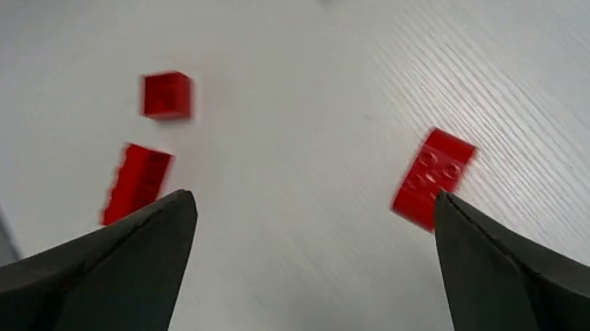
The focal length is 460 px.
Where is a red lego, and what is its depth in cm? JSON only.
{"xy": [437, 168], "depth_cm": 28.6}
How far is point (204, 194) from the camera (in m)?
0.348
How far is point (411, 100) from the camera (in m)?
0.316
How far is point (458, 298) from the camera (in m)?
0.124
